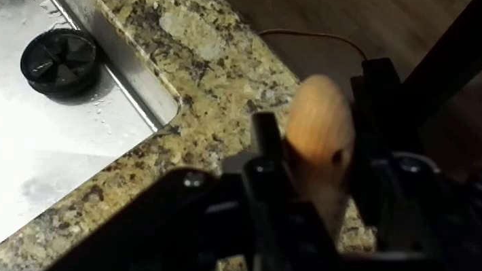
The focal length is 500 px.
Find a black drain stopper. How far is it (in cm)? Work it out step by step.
Position in the image: (58, 58)
Opposite edges: (20, 66), (97, 60)
Span in pixels = √((97 − 20)² + (66 − 60)²) = 77 px
Physical span ≈ 8.4 cm
Depth = focal length × physical span / span in pixels = 500 × 8.4 / 77 = 54.5 cm
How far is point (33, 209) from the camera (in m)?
0.521
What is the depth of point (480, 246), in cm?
9.0
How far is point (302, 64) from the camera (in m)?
1.387
